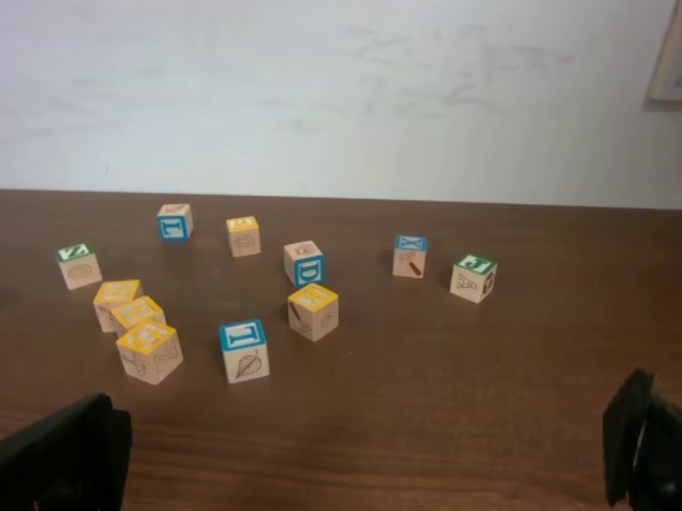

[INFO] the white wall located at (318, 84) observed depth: 0.56 metres.
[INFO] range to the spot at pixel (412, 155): 0.60 metres.
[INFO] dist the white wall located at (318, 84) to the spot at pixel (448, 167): 0.20 metres.
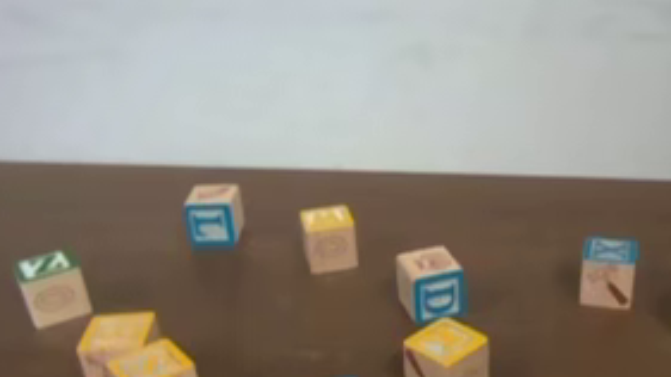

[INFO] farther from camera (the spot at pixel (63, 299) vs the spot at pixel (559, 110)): The spot at pixel (559, 110).
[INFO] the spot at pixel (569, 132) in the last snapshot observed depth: 0.59 metres.
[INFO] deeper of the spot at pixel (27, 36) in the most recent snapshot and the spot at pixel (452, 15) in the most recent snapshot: The spot at pixel (27, 36) in the most recent snapshot.
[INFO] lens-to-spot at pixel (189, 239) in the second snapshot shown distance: 0.56 metres.
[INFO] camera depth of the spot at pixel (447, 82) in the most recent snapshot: 0.60 metres.
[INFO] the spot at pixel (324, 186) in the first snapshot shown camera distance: 0.63 metres.
